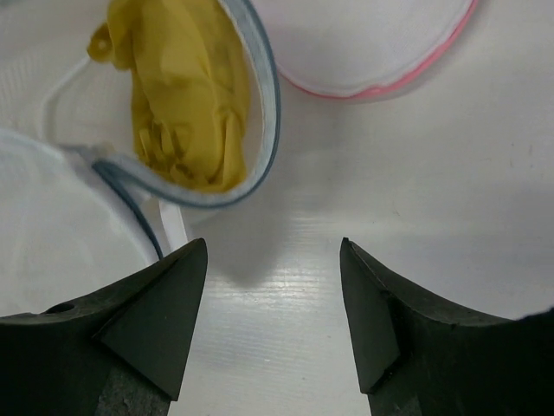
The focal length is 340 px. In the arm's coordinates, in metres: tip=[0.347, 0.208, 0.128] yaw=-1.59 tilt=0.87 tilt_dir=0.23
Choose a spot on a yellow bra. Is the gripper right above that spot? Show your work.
Yellow bra: at (179, 47)
Going straight down, the gripper lands at: (321, 224)
Gap right in the image ≈ -0.052 m
Gap up in the image ≈ 0.097 m
Image right, in the arm's axes = (cos(yaw), sin(yaw)) = (cos(-1.59), sin(-1.59)) = (-0.019, -1.000)
Image up, in the arm's axes = (-sin(yaw), cos(yaw)) = (1.000, -0.019)
Move = gap right × image right + gap up × image up = -0.052 × (-0.019, -1.000) + 0.097 × (1.000, -0.019) = (0.098, 0.050) m
Goal = tip + move = (0.347, 0.208) + (0.098, 0.050) = (0.445, 0.258) m
Length of the move = √(0.098² + 0.050²) = 0.110 m
Lined up (within 0.02 m)? 0.110 ≥ 0.02, so no
